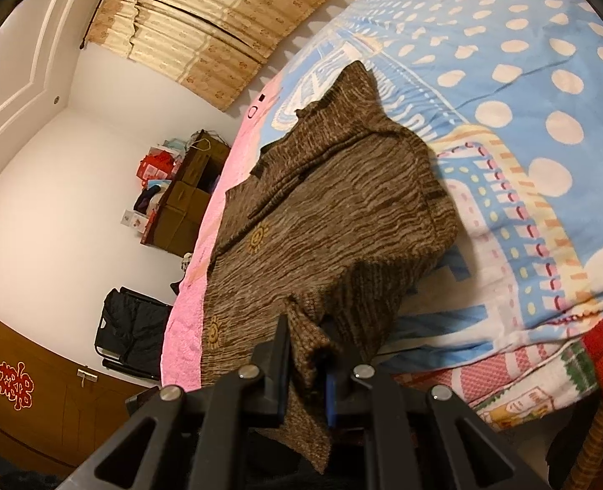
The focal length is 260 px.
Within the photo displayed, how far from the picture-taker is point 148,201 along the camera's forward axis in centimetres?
183.5

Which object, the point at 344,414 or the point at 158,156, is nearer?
the point at 344,414

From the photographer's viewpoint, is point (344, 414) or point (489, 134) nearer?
point (344, 414)

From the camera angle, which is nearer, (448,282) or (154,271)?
(448,282)

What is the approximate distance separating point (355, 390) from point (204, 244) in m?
0.568

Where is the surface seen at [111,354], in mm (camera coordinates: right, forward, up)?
(-1345, 1307, -747)

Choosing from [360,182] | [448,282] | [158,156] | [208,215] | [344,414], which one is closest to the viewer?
[344,414]

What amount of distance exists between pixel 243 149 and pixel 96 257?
5.805 ft

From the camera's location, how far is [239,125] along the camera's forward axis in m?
2.340

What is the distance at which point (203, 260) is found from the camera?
1.697 feet

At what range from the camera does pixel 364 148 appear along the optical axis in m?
0.226

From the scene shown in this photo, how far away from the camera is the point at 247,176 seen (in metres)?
0.537

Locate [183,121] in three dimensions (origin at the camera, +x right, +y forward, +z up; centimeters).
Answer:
(-121.8, 224.2, 130.0)

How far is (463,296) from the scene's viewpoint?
0.128 meters

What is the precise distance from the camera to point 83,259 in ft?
4.942

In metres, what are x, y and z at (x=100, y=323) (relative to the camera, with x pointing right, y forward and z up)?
(-1.443, 1.338, -0.538)

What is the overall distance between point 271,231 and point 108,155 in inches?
108.79

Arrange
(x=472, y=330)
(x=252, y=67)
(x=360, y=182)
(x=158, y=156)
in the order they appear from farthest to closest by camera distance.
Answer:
(x=158, y=156), (x=252, y=67), (x=360, y=182), (x=472, y=330)

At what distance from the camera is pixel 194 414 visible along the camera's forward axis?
0.059m

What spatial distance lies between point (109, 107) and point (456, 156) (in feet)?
10.568

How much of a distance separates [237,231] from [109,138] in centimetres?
287.0

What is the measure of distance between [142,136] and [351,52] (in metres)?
2.820

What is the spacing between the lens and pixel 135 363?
1339 millimetres
